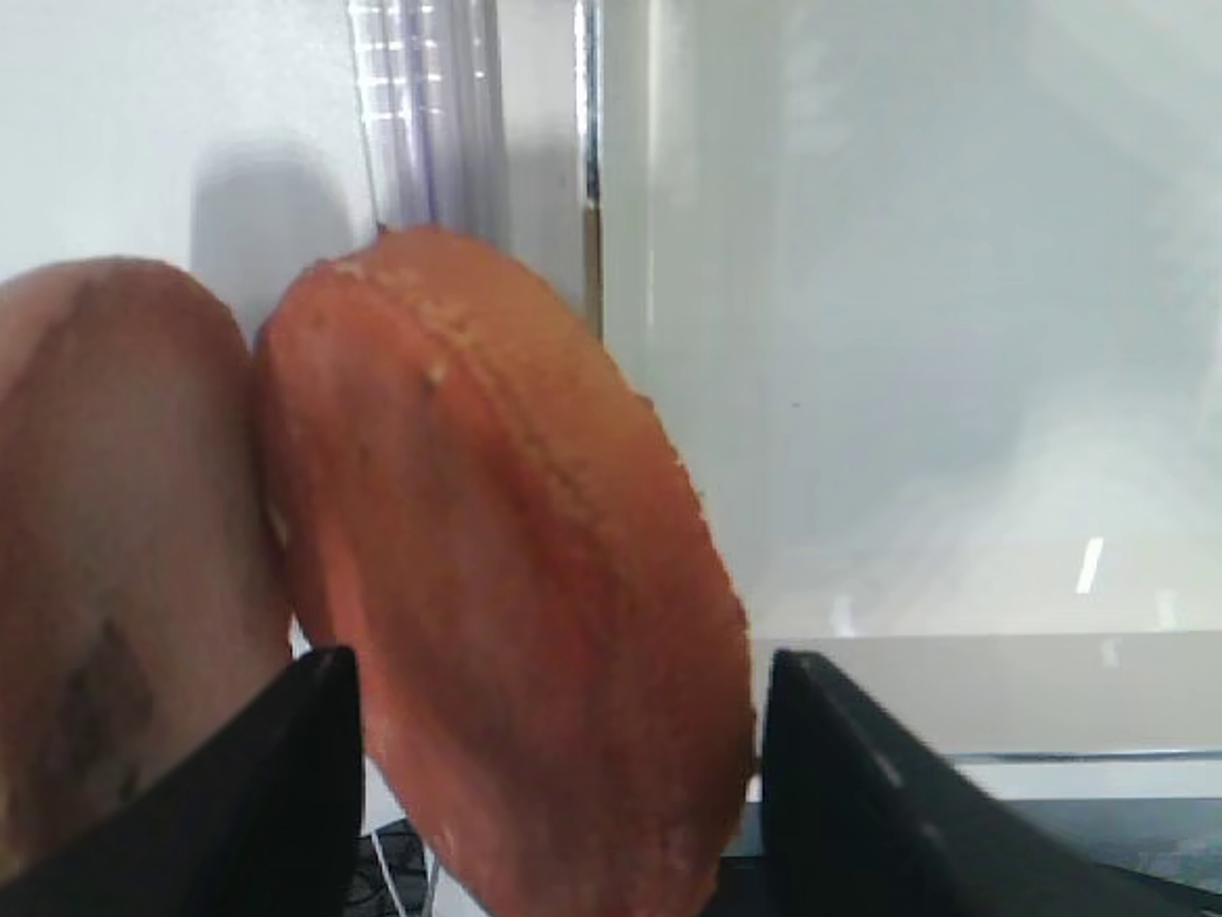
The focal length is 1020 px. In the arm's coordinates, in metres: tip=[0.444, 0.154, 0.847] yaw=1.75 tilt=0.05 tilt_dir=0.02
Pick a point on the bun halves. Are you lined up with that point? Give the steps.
Bun halves: pixel (491, 625)
Where the gripper would land: (564, 690)
Error right in the image ≈ -0.008 m
Error up in the image ≈ 0.011 m
Image right, in the arm's axes = (cos(yaw), sin(yaw)) = (cos(1.75), sin(1.75)) = (-0.178, 0.984)
Image up, in the arm's axes = (-sin(yaw), cos(yaw)) = (-0.984, -0.178)
Move = error right × image right + error up × image up = -0.008 × (-0.178, 0.984) + 0.011 × (-0.984, -0.178) = (-0.009, -0.010) m
Target = tip + move = (0.444, 0.154) + (-0.009, -0.010) = (0.435, 0.144) m
Length of the move = √((-0.009)² + (-0.010)²) = 0.013 m
Lined up (within 0.02 m)? 0.013 < 0.02, so yes
